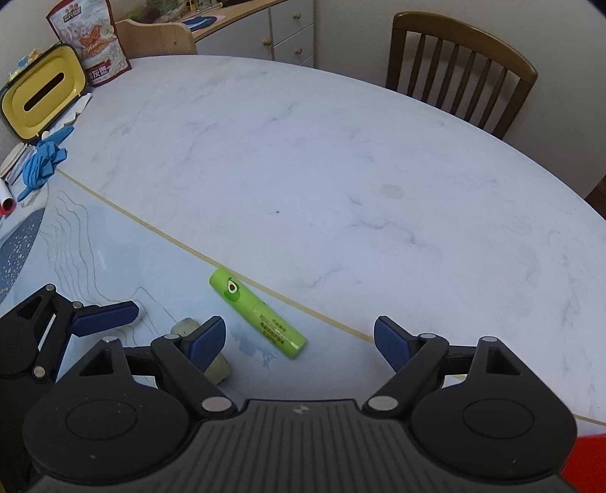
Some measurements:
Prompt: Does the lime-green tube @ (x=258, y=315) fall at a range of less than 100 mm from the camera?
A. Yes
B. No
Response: B

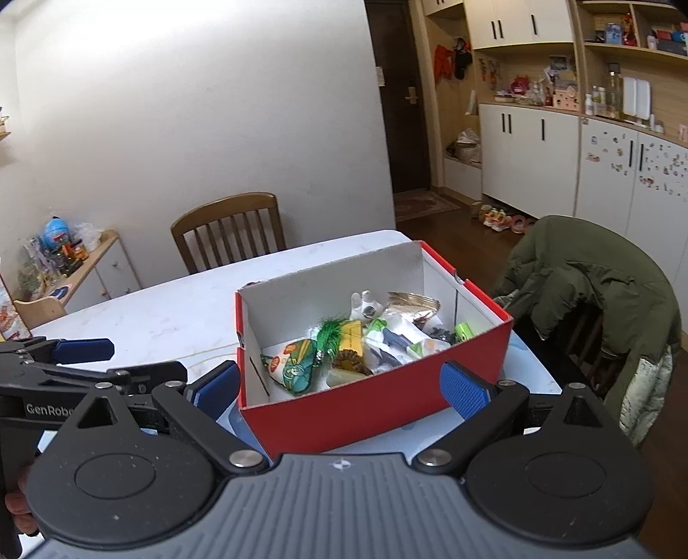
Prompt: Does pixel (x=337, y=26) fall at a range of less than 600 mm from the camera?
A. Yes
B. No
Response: B

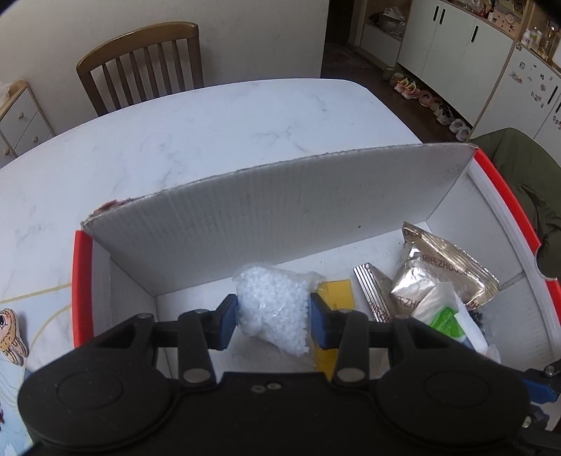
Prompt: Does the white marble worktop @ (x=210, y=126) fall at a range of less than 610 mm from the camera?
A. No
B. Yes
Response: B

